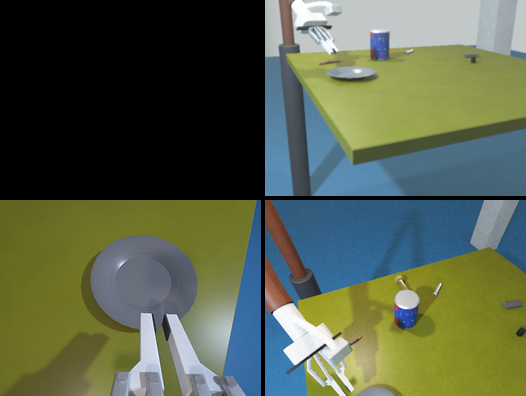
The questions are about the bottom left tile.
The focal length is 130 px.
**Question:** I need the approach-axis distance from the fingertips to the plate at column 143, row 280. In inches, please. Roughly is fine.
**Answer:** 4

